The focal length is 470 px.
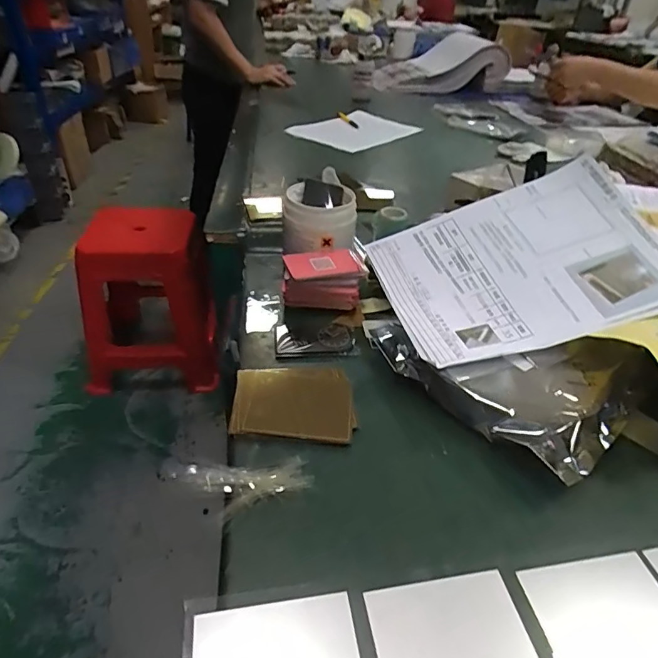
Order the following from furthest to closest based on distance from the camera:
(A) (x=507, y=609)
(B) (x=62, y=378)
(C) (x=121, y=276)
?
(B) (x=62, y=378) → (C) (x=121, y=276) → (A) (x=507, y=609)

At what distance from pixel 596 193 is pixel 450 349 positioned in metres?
0.280

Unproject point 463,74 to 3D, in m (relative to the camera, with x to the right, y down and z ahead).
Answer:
(0.432, -0.819, 1.504)

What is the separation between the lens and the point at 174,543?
1070 mm

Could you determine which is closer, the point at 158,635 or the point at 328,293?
the point at 328,293

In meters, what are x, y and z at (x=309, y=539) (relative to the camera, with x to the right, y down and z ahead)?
(-0.014, 0.154, 0.342)

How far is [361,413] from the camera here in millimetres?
436

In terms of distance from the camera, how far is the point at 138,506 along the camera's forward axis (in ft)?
3.693

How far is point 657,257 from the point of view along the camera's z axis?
493mm

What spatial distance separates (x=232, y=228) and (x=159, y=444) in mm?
809

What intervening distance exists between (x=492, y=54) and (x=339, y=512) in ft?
5.253

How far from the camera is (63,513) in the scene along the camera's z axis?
111.0cm

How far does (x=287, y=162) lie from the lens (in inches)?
40.79

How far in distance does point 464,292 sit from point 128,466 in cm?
103.8

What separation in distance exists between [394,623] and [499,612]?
0.073m

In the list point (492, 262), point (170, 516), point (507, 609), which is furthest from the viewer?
point (170, 516)

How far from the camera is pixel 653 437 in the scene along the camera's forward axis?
432 millimetres

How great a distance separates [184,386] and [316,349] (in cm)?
113.3

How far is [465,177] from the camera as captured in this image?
0.740 m

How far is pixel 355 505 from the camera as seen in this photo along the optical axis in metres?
0.364

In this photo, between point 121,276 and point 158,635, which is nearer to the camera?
point 158,635

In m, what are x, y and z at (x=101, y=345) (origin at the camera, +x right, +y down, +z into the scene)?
(-0.733, 0.053, 1.506)

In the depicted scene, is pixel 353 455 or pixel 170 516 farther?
pixel 170 516
